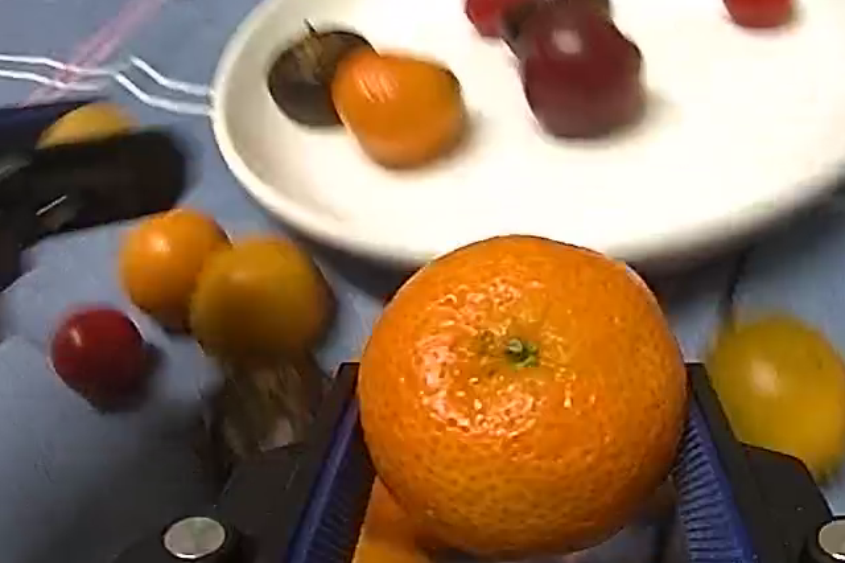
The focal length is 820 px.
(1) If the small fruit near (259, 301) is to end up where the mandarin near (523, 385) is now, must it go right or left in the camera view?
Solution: right
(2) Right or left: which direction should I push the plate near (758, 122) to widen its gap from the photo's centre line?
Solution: right
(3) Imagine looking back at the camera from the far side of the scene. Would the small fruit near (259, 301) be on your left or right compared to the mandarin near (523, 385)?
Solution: right
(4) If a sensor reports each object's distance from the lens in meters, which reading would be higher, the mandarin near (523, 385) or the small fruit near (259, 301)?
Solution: the small fruit
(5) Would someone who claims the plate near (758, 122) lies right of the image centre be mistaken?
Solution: no
